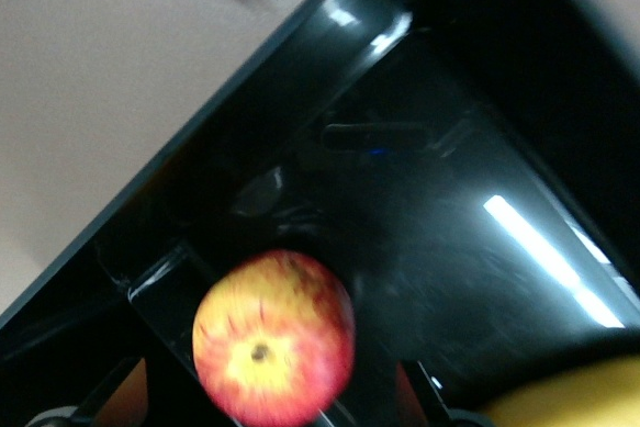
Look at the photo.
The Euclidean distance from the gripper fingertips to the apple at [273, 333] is 2.2 centimeters.
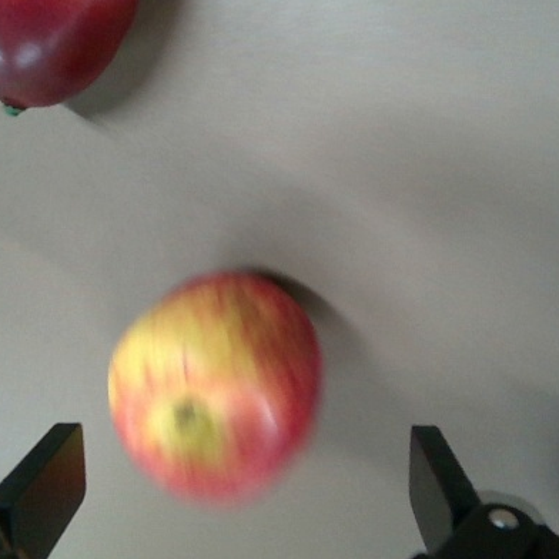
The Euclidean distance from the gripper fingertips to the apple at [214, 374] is 2.6 centimeters.
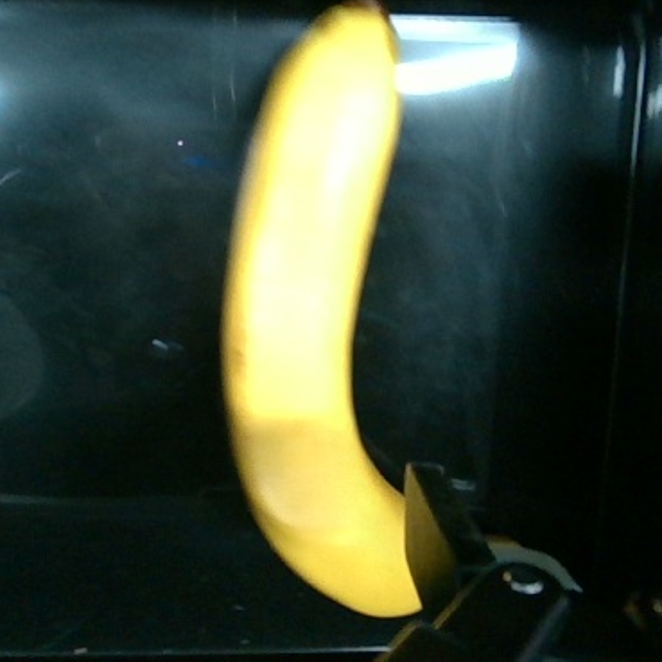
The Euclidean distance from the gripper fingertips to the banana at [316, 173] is 8.5 centimeters.
